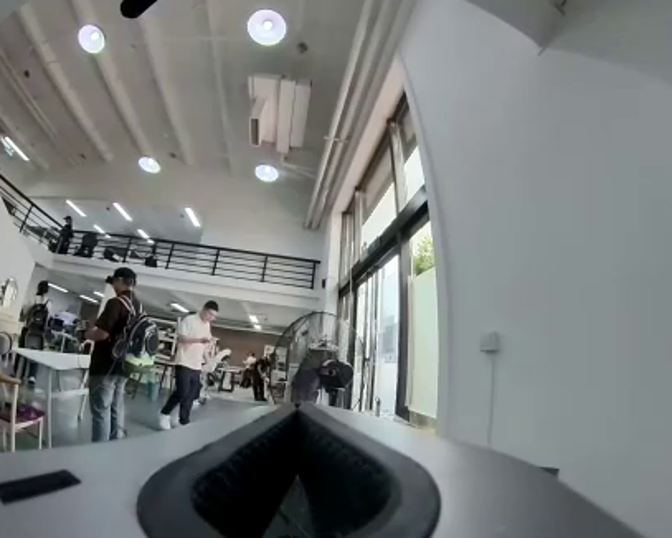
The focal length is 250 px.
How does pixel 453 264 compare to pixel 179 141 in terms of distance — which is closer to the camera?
pixel 453 264

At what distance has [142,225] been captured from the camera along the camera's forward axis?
5.509m

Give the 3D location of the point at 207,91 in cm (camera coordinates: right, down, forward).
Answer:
(-257.7, -379.9, 417.2)

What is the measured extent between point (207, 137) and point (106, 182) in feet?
11.186

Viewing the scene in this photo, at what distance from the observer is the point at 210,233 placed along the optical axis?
19.263ft

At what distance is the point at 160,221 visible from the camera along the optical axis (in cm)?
563.5

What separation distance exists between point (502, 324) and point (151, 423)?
371.2cm

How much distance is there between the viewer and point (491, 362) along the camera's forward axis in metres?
1.030

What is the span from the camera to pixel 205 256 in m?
5.735

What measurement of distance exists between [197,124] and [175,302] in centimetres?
467.8

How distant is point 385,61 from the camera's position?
2.872 metres

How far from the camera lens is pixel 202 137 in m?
5.256

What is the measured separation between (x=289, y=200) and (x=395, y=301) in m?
4.931

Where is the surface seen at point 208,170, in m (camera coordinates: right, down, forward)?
(-3.503, -2.824, 6.177)

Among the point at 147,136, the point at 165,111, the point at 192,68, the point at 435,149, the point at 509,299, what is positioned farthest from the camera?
the point at 147,136

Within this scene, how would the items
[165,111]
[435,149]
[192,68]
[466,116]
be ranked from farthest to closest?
[165,111] → [192,68] → [435,149] → [466,116]

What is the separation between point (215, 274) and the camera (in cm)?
571.2

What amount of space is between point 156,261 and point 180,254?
0.712m

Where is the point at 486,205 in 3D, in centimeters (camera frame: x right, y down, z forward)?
(79.2, -33.4, 121.6)

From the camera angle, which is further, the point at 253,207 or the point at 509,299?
the point at 253,207

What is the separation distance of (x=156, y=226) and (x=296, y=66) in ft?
17.074

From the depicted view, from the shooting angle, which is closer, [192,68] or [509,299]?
[509,299]

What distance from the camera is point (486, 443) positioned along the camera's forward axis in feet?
2.950
